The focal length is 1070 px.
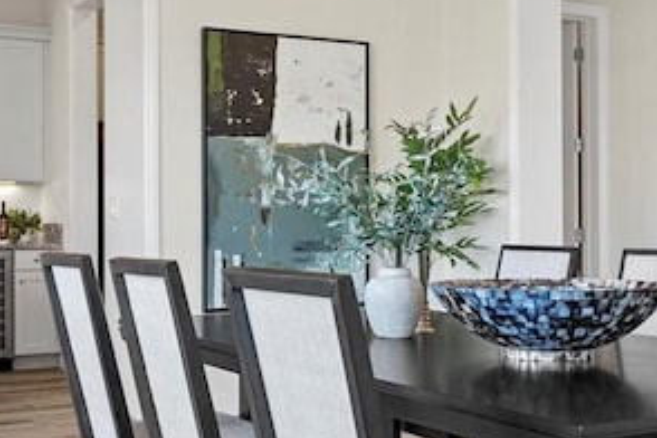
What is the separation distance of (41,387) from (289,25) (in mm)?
2724

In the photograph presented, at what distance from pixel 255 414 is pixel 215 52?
3.78 meters

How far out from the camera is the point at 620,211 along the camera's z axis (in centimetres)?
697

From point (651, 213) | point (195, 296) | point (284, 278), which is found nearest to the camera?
point (284, 278)

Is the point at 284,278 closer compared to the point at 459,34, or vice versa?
the point at 284,278

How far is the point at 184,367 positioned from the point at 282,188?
3.46 m

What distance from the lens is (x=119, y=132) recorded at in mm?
5711

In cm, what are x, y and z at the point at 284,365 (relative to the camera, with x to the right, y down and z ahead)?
(-7, 23, 167)

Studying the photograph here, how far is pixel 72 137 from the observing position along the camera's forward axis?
7.39 m

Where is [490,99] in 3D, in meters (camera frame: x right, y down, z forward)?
(0.86, -0.63, 5.67)

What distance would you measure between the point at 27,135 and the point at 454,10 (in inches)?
136

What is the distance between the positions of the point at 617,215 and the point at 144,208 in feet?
10.8

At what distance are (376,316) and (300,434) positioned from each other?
1.09 metres

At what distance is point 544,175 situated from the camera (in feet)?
18.5

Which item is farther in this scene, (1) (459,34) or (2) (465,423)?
(1) (459,34)

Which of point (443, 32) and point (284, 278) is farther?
point (443, 32)

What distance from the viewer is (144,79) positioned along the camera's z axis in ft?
17.3

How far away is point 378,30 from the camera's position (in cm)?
585

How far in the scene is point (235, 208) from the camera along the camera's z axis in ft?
17.7

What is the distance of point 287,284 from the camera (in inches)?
62.7

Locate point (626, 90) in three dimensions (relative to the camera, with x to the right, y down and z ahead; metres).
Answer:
(1.92, -0.83, 6.93)

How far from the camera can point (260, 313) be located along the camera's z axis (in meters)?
1.70

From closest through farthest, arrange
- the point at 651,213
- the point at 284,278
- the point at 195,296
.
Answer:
the point at 284,278 → the point at 195,296 → the point at 651,213
